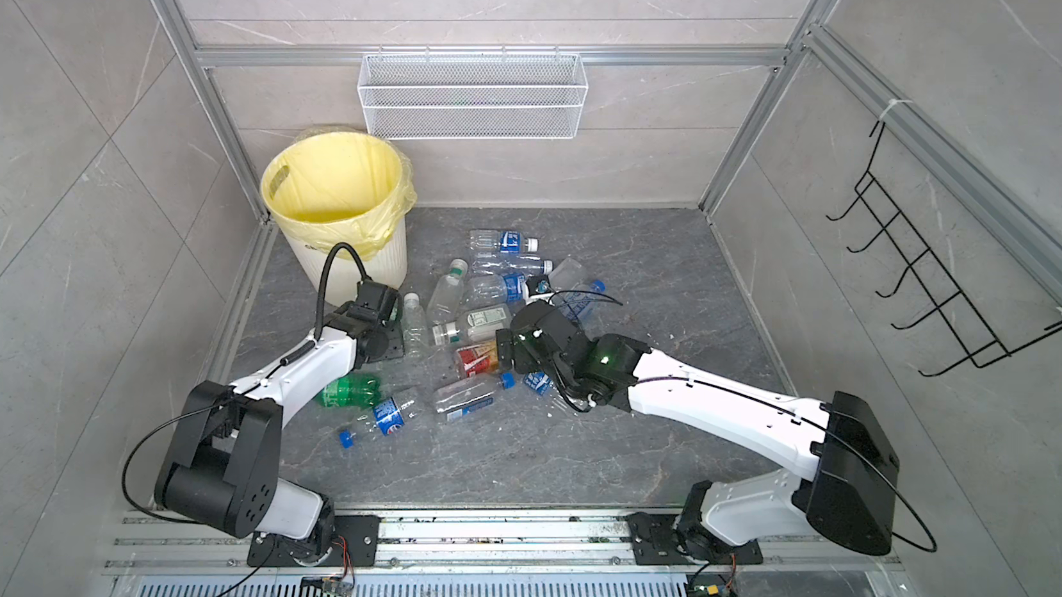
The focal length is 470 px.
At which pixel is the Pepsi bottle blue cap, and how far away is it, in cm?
(388, 416), 82.7 cm
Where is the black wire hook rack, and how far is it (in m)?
(948, 300), 0.640 m
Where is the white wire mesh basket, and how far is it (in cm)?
(394, 91), 98.5 cm
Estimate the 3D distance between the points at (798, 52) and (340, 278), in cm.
100.1
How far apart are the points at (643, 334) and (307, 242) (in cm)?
71.1
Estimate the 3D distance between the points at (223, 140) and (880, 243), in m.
1.29
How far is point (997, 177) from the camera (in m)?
0.60
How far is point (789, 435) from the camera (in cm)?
43.9
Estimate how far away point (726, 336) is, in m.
1.00
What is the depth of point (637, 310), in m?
1.03
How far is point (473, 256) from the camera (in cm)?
108.0
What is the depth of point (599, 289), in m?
1.03
